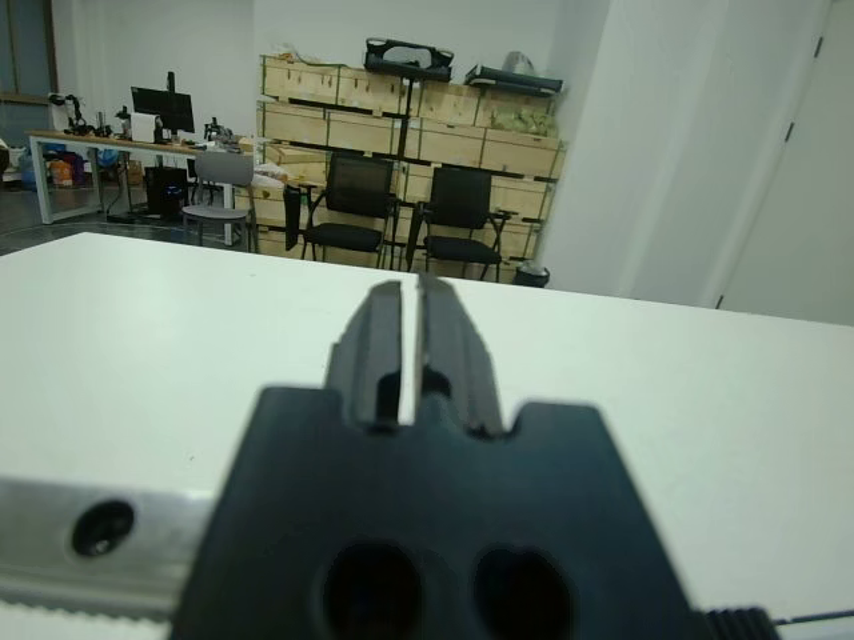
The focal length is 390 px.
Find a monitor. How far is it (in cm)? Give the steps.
Position in the image: (163, 111)
Edge pixels: (133, 108), (192, 112)
Size in the image = sqrt((192 - 133)^2 + (112 - 108)^2) = 59 px
True size ≈ 46.3 cm
Depth = focal length * true size / size in the image = 390 * 46.3 / 59 = 306.1 cm
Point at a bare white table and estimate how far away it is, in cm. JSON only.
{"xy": [694, 387], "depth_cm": 40.3}
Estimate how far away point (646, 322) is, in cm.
58.4
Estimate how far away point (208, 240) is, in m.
2.778
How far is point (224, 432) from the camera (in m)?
0.251
